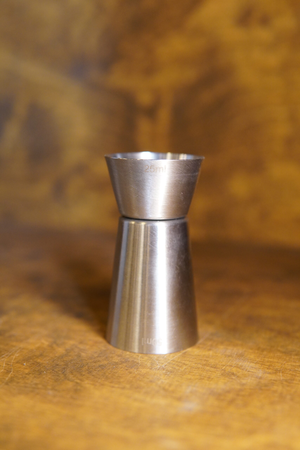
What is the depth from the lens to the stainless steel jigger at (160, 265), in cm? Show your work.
Edge pixels: (154, 152), (147, 354)
Real span parallel to the image plane ≈ 8.9 cm
Span in the image = √((154 - 147)² + (354 - 152)²) = 202 px
Focal length ≈ 560 px
Distance from the camera = focal length × real span / span in the image = 560 × 8.9 / 202 = 24.7 cm
